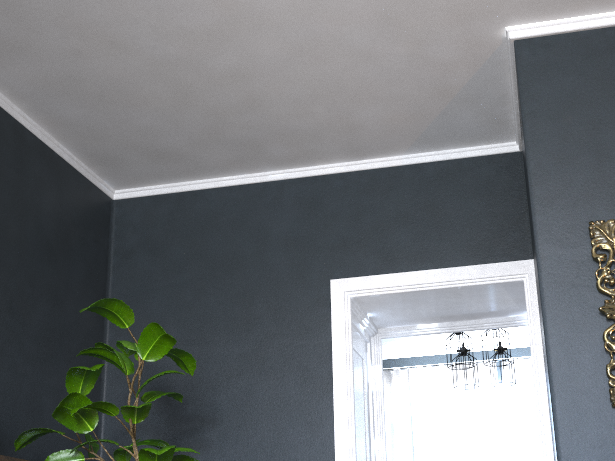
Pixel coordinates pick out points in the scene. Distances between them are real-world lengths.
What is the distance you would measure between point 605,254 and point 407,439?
601 centimetres

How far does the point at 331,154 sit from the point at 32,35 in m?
1.77

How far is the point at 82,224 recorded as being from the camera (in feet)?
17.0

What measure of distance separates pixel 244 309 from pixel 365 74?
1.56 metres

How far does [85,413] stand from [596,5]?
281 cm

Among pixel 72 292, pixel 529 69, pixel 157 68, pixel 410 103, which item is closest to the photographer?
pixel 529 69

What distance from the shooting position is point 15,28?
4026 millimetres

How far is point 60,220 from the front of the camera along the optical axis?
4.96 m

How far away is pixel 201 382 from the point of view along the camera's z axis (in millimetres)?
5026

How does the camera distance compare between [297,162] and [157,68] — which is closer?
[157,68]

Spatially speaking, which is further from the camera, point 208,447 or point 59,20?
point 208,447

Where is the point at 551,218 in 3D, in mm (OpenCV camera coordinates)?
(1020, -52, 3649)

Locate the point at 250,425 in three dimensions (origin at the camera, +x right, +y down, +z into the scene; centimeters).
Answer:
(-31, 107, 486)

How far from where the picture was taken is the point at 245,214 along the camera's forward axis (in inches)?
210

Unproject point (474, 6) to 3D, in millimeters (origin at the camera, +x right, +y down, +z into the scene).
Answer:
(724, -969, 3854)

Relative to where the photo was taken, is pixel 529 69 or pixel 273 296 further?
pixel 273 296

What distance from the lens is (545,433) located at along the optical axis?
14.4ft

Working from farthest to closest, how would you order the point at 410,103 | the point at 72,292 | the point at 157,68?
1. the point at 72,292
2. the point at 410,103
3. the point at 157,68

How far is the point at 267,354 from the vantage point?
4982 millimetres

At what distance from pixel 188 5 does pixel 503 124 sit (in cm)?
188

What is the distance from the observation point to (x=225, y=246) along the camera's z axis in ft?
17.4

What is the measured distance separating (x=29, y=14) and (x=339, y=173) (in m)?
1.99

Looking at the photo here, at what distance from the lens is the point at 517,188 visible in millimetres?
4945
